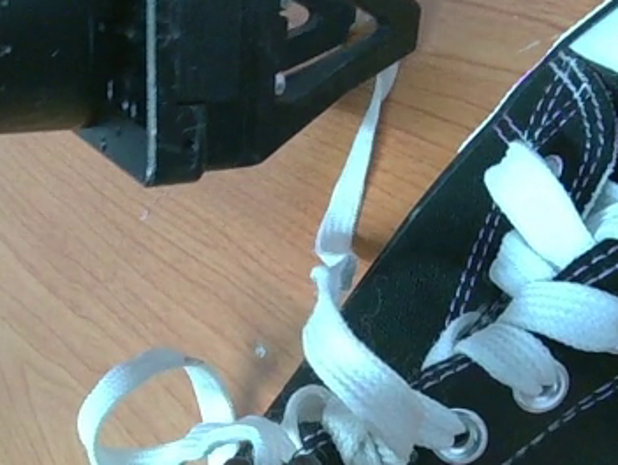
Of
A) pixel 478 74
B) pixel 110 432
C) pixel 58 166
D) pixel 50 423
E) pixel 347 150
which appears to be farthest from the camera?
pixel 58 166

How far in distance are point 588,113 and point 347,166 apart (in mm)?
94

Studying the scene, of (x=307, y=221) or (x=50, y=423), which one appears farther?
(x=50, y=423)

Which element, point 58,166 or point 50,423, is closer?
point 50,423

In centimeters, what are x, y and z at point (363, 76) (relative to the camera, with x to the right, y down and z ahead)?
(1.6, -4.7, 21.0)

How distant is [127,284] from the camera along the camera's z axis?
0.27 meters

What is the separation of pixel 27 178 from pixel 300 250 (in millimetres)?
196

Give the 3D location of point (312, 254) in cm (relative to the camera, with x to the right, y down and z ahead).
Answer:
(0.1, 0.7, 22.1)

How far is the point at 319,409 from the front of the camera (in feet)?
0.41

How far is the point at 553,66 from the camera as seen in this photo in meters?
0.16

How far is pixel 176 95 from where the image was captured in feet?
0.49

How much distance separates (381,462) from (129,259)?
0.603 ft

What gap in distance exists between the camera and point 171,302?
254mm

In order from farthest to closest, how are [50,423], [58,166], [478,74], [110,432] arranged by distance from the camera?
1. [58,166]
2. [50,423]
3. [110,432]
4. [478,74]

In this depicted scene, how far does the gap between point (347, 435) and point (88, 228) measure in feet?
0.71

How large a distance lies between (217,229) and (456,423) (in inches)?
5.96

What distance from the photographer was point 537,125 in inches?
5.93

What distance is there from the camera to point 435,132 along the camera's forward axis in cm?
20.9

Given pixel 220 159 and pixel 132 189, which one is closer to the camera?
pixel 220 159

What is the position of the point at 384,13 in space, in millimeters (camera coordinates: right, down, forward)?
(22, -64, 206)

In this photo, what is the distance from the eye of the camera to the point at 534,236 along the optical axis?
0.418 ft

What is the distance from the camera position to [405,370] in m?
0.15

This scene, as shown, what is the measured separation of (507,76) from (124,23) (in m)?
0.11
